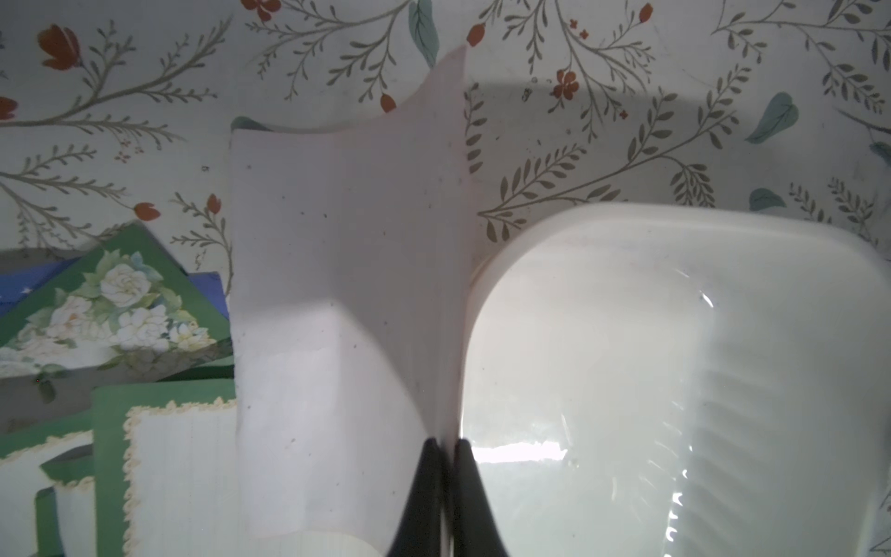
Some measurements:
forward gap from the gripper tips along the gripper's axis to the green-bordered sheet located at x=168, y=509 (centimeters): 1.6
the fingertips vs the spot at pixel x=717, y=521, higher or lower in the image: higher
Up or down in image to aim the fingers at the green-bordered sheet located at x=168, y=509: down
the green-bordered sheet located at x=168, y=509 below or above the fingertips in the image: below
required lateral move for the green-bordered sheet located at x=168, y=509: left
